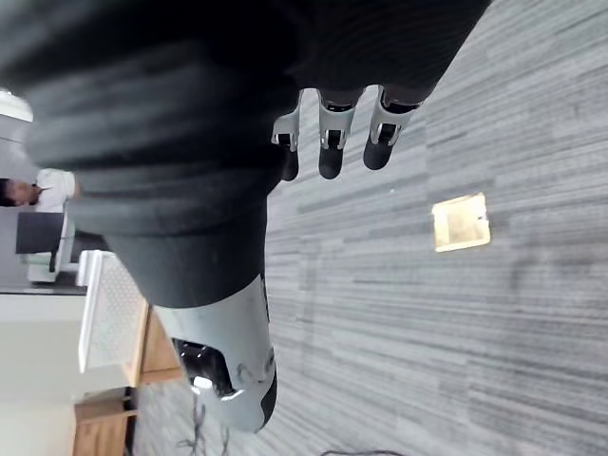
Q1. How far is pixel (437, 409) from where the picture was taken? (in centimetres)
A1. Pixel (437, 409) sits 62.3 centimetres from the camera.

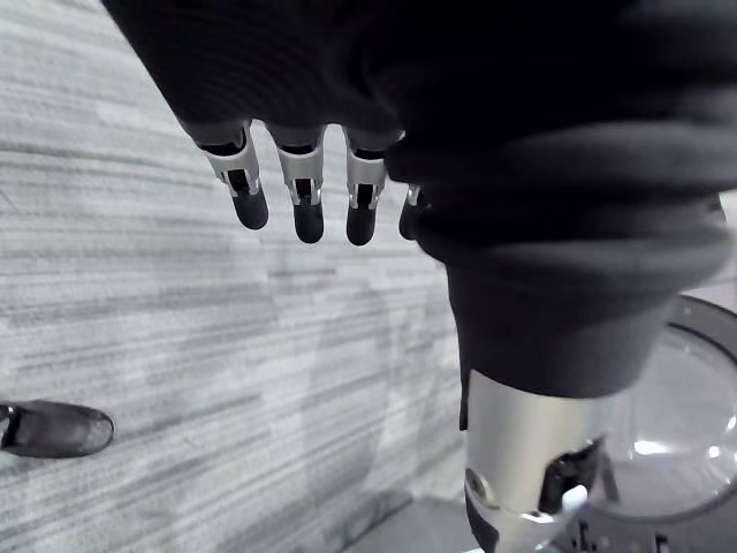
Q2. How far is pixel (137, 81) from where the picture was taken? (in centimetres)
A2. Pixel (137, 81) sits 60.2 centimetres from the camera.

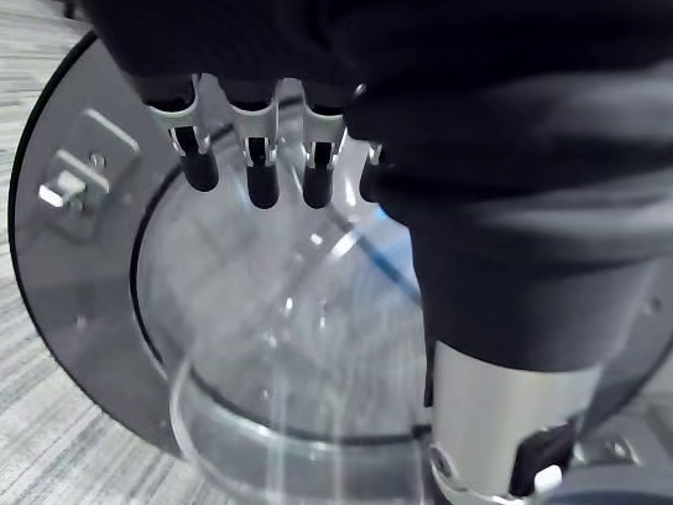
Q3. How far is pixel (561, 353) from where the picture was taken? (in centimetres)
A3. Pixel (561, 353) sits 7.9 centimetres from the camera.

